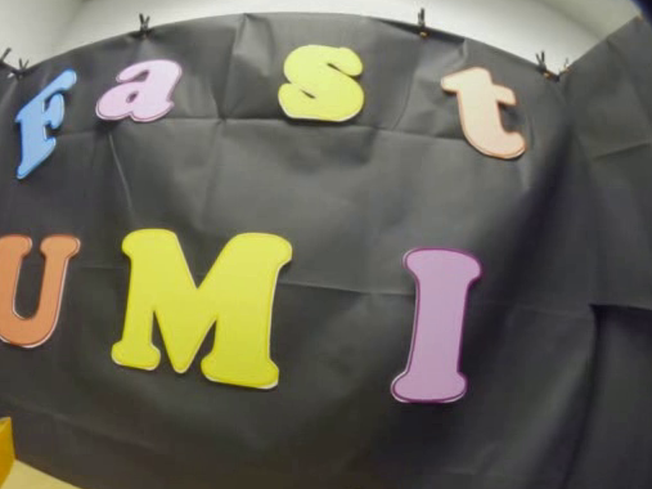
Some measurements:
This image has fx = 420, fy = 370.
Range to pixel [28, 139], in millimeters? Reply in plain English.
The distance between the lens and pixel [28, 139] is 978 mm.
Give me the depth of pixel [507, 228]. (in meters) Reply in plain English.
Looking through the camera, pixel [507, 228] is about 0.815 m away.
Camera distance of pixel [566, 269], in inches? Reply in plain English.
The camera sees pixel [566, 269] at a depth of 33.4 in.
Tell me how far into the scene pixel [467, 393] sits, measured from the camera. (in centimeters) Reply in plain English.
From the viewpoint of this photo, pixel [467, 393] is 73.5 cm away.
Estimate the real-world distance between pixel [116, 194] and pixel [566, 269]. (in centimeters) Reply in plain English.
The Euclidean distance from pixel [116, 194] to pixel [566, 269] measures 100.8 cm.
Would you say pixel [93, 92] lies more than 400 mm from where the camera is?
Yes
